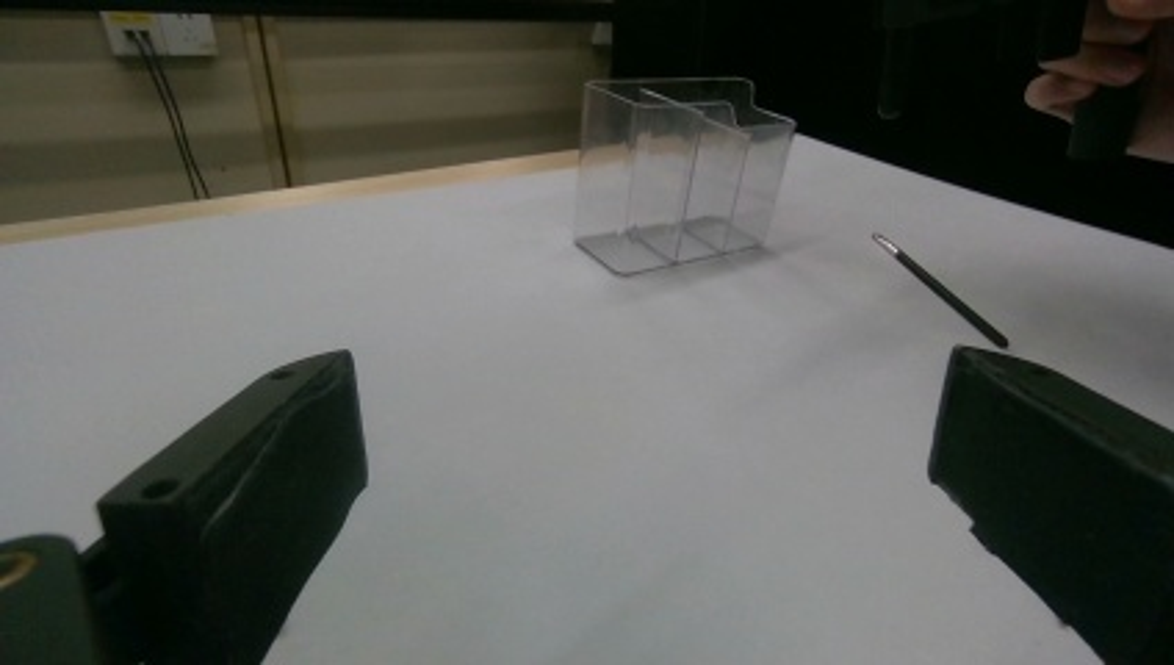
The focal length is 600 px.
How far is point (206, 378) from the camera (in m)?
0.251
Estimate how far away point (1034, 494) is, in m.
0.073
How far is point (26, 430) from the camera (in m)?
0.218
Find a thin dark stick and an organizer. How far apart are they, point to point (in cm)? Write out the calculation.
Thin dark stick: pixel (904, 256), depth ≈ 41.6 cm
Organizer: pixel (682, 151), depth ≈ 33.5 cm
Gap across the image ≈ 17.4 cm
Depth gap = 41.6 − 33.5 = 8.1 cm
Straight-line distance = √(gap across the image² + depth gap²) = √(17.4² + 8.1²) = 19.2 cm
